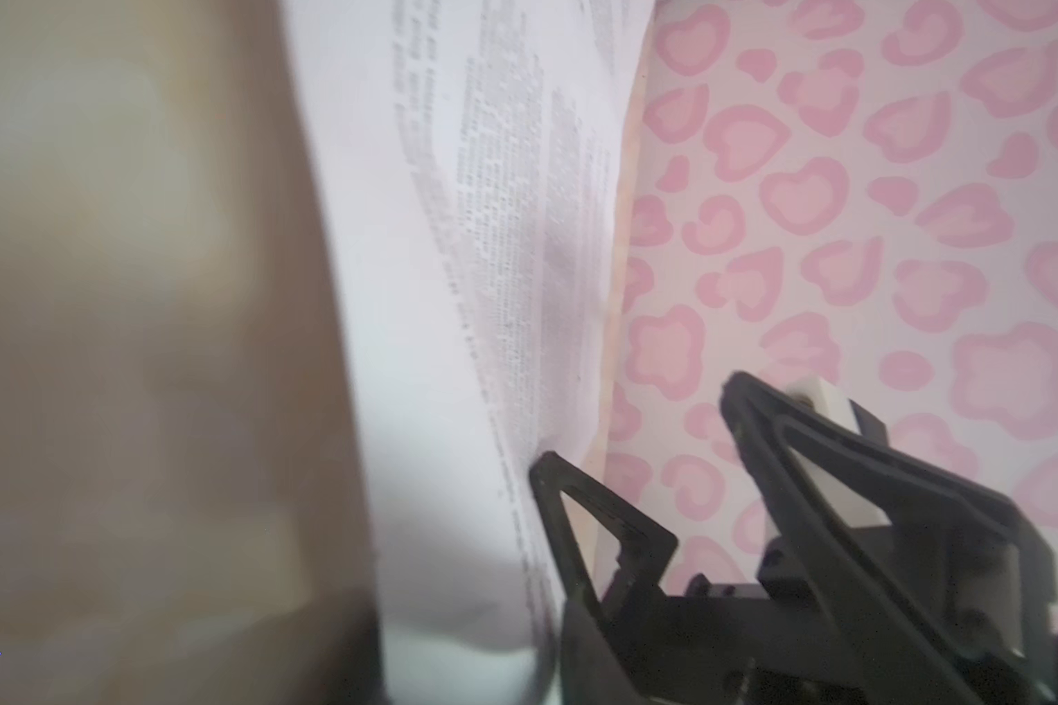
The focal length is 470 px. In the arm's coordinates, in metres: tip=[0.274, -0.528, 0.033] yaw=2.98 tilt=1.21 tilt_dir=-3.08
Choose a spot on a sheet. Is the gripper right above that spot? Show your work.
Sheet: pixel (463, 61)
Spot straight below the gripper: (476, 631)
Offset right in the image ~ 0.031 m (as if seen from straight overhead; perspective puts the point's pixel left of the landing spot)
Offset up in the image ~ 0.106 m
Image right, in the arm's axes = (cos(yaw), sin(yaw)) = (cos(2.98), sin(2.98)) = (-0.987, 0.161)
Image up, in the arm's axes = (-sin(yaw), cos(yaw)) = (-0.161, -0.987)
Move = offset right * image right + offset up * image up = 0.031 * (-0.987, 0.161) + 0.106 * (-0.161, -0.987) = (-0.048, -0.100) m
Target = tip + move = (0.274, -0.528) + (-0.048, -0.100) = (0.226, -0.628) m
Length of the move = sqrt((-0.048)**2 + (-0.100)**2) = 0.111 m
Lined up (within 0.02 m)? 0.111 >= 0.02, so no
